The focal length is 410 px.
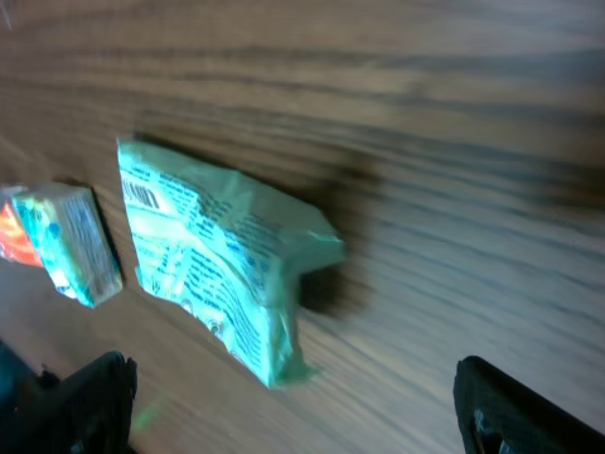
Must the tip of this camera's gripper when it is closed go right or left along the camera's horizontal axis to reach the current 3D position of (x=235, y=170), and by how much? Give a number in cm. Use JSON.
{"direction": "left", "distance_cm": 2.7}

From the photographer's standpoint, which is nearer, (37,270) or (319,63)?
(319,63)

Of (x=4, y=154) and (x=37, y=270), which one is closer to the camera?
(x=4, y=154)

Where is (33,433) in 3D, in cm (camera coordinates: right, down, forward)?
(-4.1, 3.1, 6.2)

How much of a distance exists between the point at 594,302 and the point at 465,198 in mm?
44

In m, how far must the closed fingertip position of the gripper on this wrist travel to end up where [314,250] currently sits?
0.048

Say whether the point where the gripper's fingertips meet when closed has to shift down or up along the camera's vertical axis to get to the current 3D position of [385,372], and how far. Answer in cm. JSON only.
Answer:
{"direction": "down", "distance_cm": 2.6}

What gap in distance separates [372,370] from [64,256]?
0.186 metres

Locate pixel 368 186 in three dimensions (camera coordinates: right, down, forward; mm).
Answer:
(22, -13, 135)

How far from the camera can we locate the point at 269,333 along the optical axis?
13.6 cm

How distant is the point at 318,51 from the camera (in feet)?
0.406

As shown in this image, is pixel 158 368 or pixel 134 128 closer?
pixel 134 128

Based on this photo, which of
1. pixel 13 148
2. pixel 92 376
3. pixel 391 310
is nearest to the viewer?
pixel 92 376

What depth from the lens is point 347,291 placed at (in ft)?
0.529

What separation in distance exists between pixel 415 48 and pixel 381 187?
4.3 cm

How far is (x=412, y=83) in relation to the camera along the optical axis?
11.2 cm

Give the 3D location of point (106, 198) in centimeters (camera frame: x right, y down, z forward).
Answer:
(-11.4, -1.7, 23.8)

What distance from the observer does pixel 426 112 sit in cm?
11.4

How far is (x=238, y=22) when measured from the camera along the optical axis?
135mm

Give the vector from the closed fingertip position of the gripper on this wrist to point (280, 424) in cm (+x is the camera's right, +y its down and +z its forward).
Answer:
(-1.3, 8.1, 14.5)

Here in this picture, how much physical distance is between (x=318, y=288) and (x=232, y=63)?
0.303ft

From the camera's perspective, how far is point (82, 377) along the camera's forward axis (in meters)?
0.078

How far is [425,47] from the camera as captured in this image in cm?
10.6

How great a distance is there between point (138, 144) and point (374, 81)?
0.111 metres

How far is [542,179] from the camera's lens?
0.104m

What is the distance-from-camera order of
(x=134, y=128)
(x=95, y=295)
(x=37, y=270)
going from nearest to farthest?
1. (x=134, y=128)
2. (x=95, y=295)
3. (x=37, y=270)

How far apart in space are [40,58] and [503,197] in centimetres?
23.2
